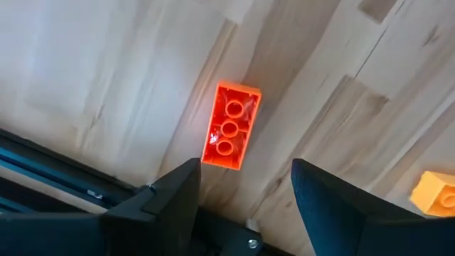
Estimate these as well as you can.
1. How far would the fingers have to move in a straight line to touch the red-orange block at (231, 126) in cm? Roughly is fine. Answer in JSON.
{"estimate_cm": 7}
